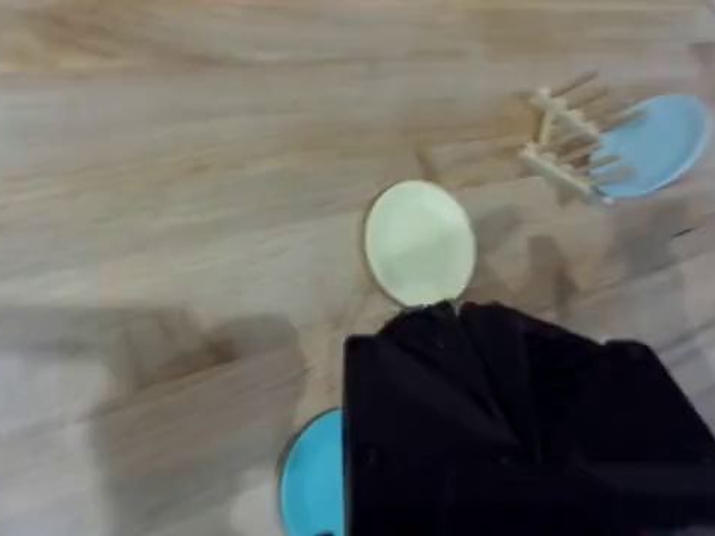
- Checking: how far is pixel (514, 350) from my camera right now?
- The depth is 16.7 centimeters.
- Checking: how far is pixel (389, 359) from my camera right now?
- The depth is 15.8 centimeters.
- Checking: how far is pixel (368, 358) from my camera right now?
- The depth is 16.0 centimeters.
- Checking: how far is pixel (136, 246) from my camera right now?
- The depth is 38.1 centimeters.
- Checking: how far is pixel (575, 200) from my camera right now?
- The depth is 60.0 centimeters.
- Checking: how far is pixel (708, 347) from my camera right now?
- The depth is 66.5 centimeters.
